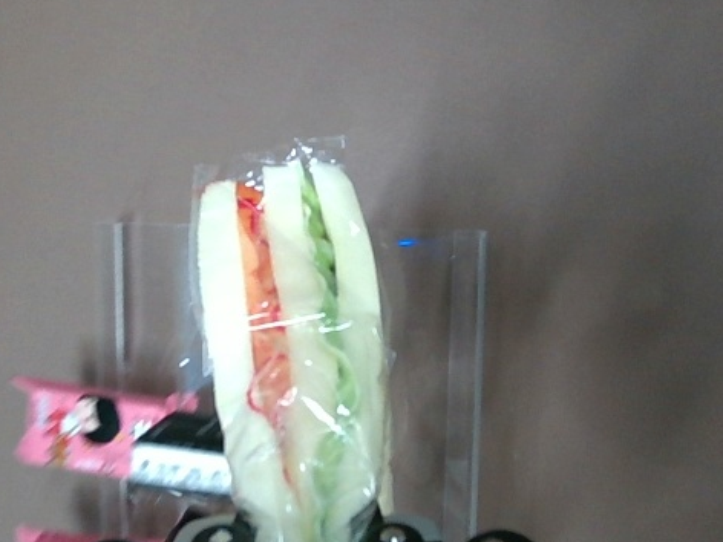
Query: Figure out whether the surface at (351, 199) or the surface at (687, 345) is nearer the camera.
a: the surface at (351, 199) b: the surface at (687, 345)
Result: a: the surface at (351, 199)
Query: Give me the range from the camera to the surface at (529, 401).
a: 38.1 inches b: 24.3 inches c: 59.8 inches d: 15.5 inches
Result: d: 15.5 inches
Query: If you measured straight from the surface at (529, 401) to the surface at (687, 345) with a ruler, what would you get?
a: 2.1 inches b: 4.2 inches
Result: b: 4.2 inches
Query: What's the z-distance of the surface at (13, 316) from the camera?
a: 17.0 inches b: 4.0 inches c: 8.2 inches d: 35.2 inches
Result: a: 17.0 inches
Query: i need the depth for the surface at (716, 340)
a: 14.8 inches b: 8.3 inches
Result: a: 14.8 inches
Query: I'm checking: the surface at (314, 100) further than 40 inches from the camera?
a: Yes b: No
Result: b: No
Query: Estimate the camera's range to the surface at (527, 32).
a: 27.8 inches b: 14.9 inches
Result: b: 14.9 inches
